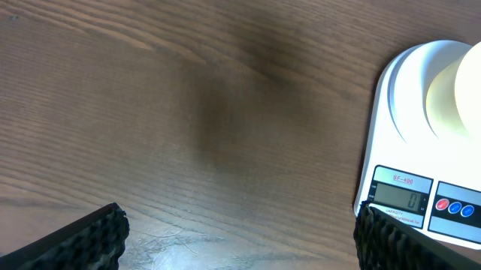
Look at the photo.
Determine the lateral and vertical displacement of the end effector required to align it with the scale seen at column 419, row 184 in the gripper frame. Right 7 in, down 4 in
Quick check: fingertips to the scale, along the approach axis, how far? 5 in
